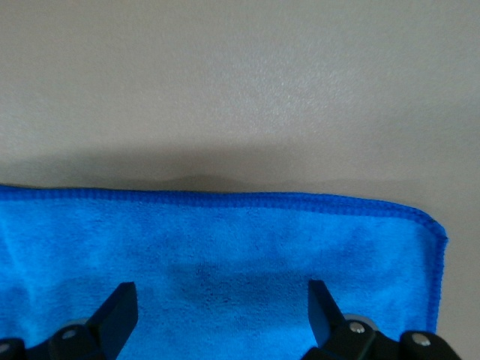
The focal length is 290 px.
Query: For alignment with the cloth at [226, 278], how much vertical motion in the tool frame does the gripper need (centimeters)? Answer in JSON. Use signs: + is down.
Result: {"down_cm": -0.3}
